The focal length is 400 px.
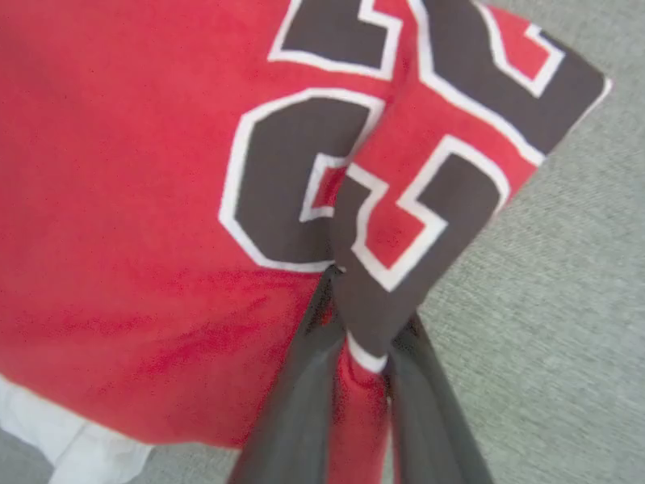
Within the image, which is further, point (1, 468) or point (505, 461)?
point (1, 468)

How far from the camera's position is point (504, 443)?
11.2cm

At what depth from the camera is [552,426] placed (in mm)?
110

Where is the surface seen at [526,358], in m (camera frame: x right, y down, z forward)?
(0.058, 0.033, 0.110)

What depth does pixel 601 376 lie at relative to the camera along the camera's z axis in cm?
10.9

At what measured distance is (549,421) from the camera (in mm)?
110

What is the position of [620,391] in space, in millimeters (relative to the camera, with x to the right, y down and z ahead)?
(86, 43, 109)

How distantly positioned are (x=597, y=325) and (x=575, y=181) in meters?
0.041

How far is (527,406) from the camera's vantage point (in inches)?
4.36

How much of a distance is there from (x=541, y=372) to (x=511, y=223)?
4.4cm

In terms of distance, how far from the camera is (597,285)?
10.8cm

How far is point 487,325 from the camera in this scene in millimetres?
112

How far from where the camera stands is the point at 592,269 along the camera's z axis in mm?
108

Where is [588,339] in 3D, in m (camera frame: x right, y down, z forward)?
(0.076, 0.028, 0.109)

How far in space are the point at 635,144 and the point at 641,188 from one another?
0.013 m

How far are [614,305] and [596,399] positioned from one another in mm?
28

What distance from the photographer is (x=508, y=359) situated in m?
0.111

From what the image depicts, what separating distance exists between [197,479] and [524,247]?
0.400 feet

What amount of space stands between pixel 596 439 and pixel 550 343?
0.032 metres
